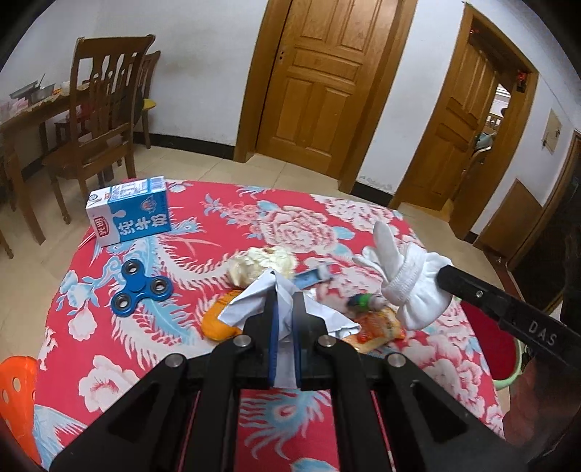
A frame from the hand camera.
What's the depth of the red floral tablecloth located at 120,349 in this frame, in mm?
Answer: 144 mm
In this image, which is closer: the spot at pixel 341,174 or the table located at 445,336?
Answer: The table located at 445,336
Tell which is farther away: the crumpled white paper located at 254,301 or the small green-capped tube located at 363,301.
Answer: The small green-capped tube
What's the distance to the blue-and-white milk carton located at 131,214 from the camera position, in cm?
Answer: 21.9 cm
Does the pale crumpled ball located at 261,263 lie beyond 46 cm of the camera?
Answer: No
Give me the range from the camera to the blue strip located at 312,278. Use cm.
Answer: 25.6 cm
